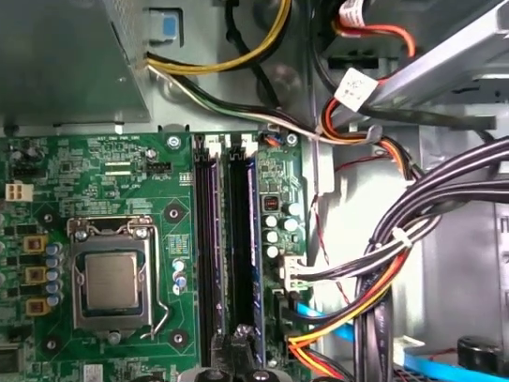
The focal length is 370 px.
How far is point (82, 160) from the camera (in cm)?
22.5
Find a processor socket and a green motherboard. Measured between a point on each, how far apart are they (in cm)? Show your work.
Processor socket: pixel (111, 284), depth ≈ 21.7 cm
Green motherboard: pixel (3, 179), depth ≈ 22.1 cm
Difference in the image plane ≈ 9.0 cm
Depth difference = 22.1 - 21.7 = 0.4 cm
Distance = sqrt(difference in the image plane^2 + depth difference^2) = sqrt(9.0^2 + 0.4^2) = 9.0 cm
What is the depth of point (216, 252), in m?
0.221
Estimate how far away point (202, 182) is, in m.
0.224
